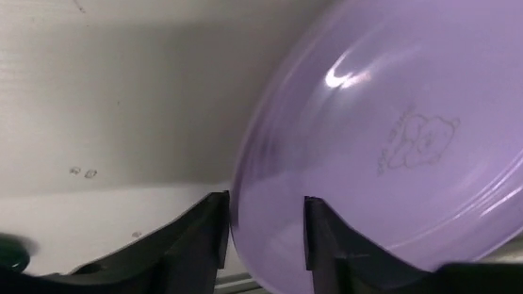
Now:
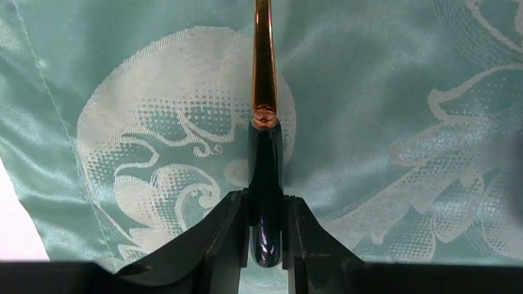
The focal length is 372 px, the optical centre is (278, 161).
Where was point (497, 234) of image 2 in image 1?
out of view
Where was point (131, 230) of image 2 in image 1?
out of view
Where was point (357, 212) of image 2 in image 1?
out of view
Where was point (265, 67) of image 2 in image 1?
moved
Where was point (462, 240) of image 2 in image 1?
out of view
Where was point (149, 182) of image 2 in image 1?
out of view
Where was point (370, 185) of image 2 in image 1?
out of view
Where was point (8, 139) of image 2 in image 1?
out of view
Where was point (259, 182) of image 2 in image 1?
moved
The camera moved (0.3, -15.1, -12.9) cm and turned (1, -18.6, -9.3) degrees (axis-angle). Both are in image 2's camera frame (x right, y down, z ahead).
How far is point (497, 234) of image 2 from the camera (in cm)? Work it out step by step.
Same point in image 1: out of view, so can't triangulate
Depth by eye ≈ 17.1 cm
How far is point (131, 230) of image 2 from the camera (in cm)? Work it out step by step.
Same point in image 1: out of view, so can't triangulate
Depth by eye ≈ 18.0 cm
